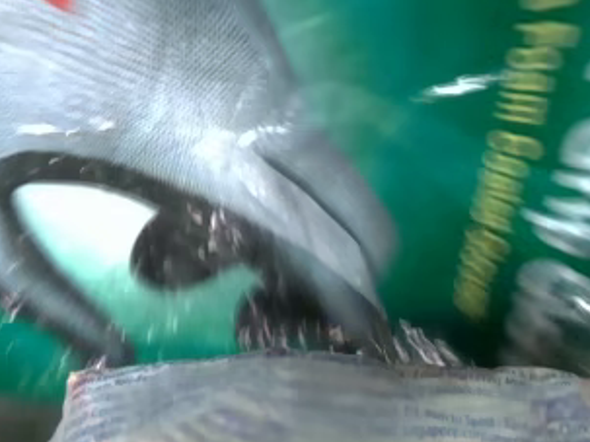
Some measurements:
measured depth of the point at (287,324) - 11 centimeters
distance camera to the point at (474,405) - 7 centimeters
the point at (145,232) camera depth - 11 centimeters
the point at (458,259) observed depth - 10 centimeters
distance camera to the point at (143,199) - 11 centimeters
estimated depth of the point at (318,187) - 10 centimeters
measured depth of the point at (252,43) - 9 centimeters
